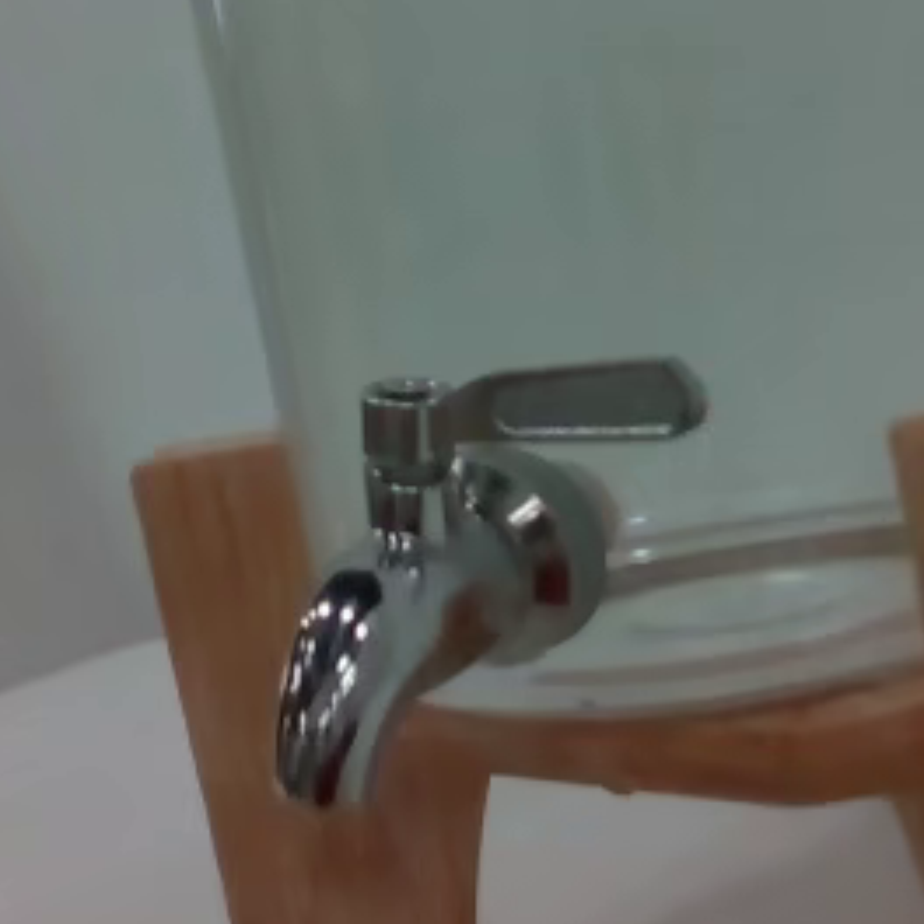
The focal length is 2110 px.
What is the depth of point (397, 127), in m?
0.33
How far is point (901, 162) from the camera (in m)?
0.32
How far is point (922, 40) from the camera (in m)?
0.32
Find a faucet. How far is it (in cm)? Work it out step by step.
Pixel: (414, 607)
Opposite edges: (307, 803), (556, 368)
Apparent size = sqrt((556 - 307)^2 + (803 - 368)^2) = 501 px
True size ≈ 7.0 cm
Depth = focal length * true size / apparent size = 2110 * 7.0 / 501 = 29.5 cm
